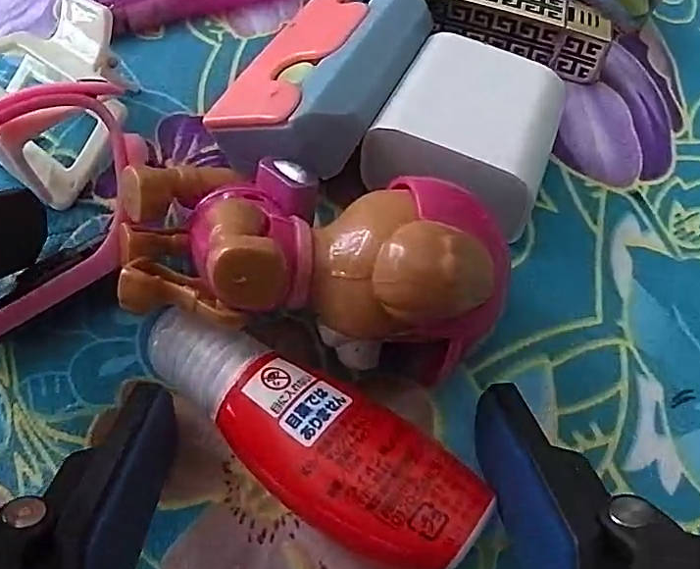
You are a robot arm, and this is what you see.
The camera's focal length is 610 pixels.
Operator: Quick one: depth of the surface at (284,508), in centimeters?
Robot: Around 11.6cm.
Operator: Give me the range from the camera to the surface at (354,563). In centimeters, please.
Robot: Around 11.1cm.
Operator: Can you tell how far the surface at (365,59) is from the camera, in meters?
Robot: Around 0.137m.
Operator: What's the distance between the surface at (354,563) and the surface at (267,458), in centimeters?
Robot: Around 2.9cm.
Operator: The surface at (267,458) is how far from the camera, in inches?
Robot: Around 4.1in.
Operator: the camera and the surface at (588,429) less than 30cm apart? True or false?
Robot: True.
